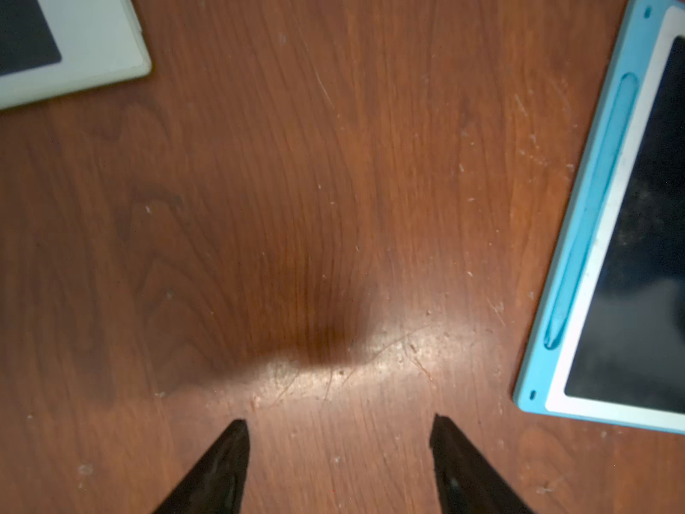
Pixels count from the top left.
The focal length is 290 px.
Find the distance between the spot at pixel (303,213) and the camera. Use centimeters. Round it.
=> 12 cm
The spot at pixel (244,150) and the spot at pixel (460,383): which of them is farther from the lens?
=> The spot at pixel (460,383)
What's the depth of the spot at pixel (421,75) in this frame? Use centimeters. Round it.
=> 12 cm
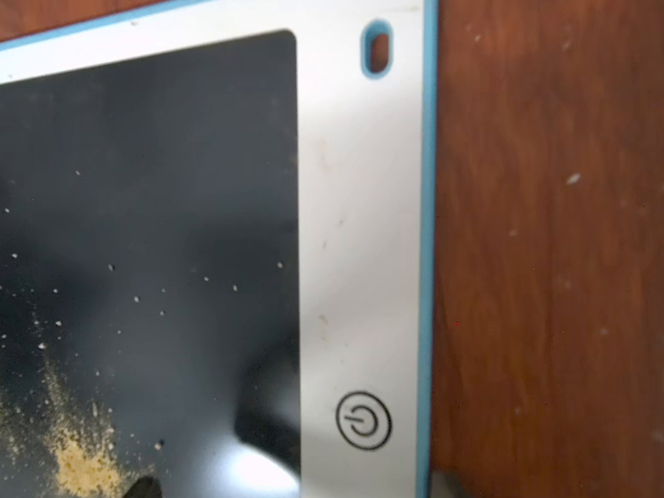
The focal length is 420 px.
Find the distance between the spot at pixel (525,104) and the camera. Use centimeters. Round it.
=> 8 cm
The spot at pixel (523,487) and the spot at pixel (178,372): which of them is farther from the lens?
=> The spot at pixel (178,372)
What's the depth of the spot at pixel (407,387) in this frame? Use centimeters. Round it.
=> 9 cm
